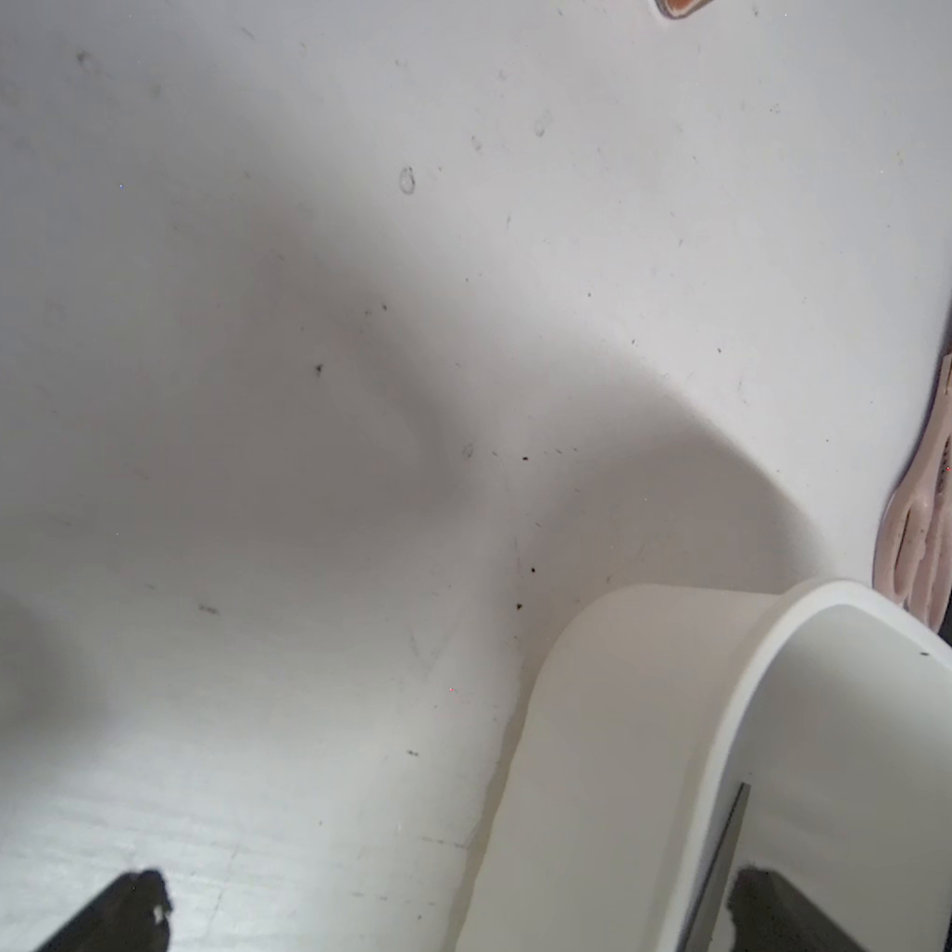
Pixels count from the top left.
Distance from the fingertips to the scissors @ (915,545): 31.5 cm.
